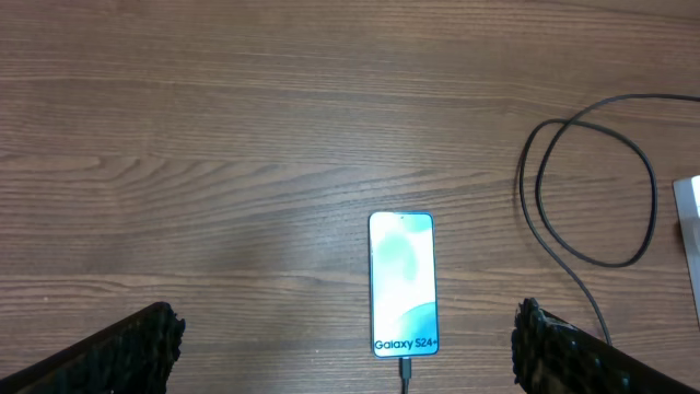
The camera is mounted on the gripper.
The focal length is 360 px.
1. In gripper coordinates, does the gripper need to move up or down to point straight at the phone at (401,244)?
down
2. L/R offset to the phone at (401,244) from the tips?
right 58 millimetres
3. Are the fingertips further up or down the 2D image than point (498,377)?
up
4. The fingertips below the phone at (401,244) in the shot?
yes
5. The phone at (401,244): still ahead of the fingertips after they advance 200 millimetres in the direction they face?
yes
